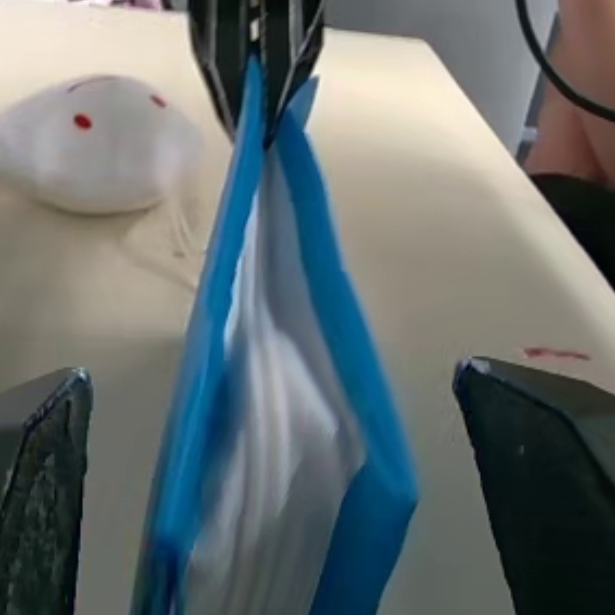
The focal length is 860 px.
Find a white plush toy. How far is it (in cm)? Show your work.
Position in the image: (98, 144)
Edges: (89, 77), (89, 214)
Apparent span = 214 − 77 = 137 px
Physical span ≈ 5.3 cm
Distance = focal length × physical span / apparent span = 860 × 5.3 / 137 = 33.3 cm
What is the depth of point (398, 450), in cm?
9.7
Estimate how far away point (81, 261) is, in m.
0.294
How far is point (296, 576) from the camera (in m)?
0.094
